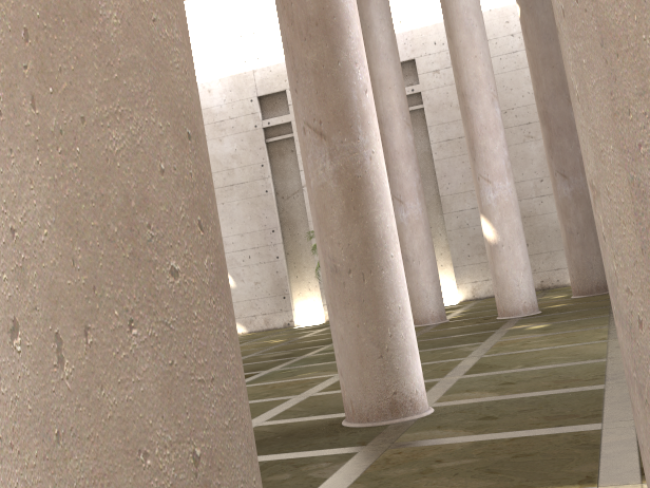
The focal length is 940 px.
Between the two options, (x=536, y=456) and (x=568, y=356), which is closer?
(x=536, y=456)

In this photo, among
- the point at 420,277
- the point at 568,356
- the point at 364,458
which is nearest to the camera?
the point at 364,458

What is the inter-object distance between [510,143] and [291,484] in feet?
71.4

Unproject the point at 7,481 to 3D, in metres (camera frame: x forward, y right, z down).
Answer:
(2.41, -0.82, 0.62)

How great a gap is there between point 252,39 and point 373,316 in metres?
22.1

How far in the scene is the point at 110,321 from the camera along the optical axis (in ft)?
7.79

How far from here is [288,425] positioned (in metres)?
9.62

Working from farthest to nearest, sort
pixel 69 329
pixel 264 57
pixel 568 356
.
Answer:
pixel 264 57
pixel 568 356
pixel 69 329

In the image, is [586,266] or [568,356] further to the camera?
[586,266]

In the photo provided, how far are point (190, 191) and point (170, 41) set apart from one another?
0.43 m

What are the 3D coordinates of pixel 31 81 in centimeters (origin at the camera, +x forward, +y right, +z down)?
(238, -77, -42)

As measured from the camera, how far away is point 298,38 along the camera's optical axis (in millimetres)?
8968

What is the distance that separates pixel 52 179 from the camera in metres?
2.37

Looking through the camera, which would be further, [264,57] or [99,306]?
[264,57]

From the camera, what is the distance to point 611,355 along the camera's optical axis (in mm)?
11082

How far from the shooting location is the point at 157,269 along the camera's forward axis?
245 centimetres

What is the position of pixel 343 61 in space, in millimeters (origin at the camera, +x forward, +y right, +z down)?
(8908, 175, -1739)

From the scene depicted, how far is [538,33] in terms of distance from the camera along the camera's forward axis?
2185 cm

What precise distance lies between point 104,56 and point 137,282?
1.99 feet

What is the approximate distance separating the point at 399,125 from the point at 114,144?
18.7 metres

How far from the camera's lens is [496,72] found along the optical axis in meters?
27.4

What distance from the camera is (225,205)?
29.9 metres

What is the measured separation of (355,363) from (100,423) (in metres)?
6.60
